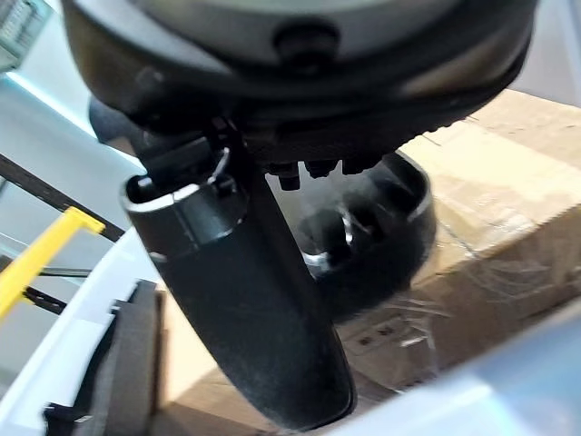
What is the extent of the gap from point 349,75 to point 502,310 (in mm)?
167

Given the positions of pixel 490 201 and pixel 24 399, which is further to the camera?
pixel 24 399

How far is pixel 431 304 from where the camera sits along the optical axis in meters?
0.146

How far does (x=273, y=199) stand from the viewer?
6.4cm

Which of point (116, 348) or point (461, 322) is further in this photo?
point (116, 348)

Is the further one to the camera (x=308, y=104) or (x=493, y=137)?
(x=493, y=137)

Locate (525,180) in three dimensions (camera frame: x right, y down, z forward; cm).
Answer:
(11.1, -2.2, 12.8)

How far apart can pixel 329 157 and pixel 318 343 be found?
4.7 cm

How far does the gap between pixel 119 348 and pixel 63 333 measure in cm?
20.1

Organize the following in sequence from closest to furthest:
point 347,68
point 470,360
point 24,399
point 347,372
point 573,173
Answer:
1. point 347,68
2. point 347,372
3. point 573,173
4. point 470,360
5. point 24,399

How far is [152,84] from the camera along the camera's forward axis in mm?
47

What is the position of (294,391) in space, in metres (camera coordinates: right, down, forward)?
(0.001, 0.043, 0.071)

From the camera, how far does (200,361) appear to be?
0.189 meters

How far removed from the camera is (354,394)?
79 mm

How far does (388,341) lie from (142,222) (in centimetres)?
15.7

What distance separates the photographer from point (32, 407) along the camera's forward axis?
0.276m

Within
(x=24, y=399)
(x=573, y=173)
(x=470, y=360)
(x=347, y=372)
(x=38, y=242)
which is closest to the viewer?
(x=347, y=372)

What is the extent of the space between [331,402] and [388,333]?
0.324ft

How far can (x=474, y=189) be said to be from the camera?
0.473ft

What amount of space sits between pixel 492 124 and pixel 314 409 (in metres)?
0.183

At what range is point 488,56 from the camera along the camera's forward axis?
0.045 m

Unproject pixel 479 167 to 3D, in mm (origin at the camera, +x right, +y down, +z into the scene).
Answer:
(105, -33, 150)

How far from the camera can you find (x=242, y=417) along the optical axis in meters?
0.205
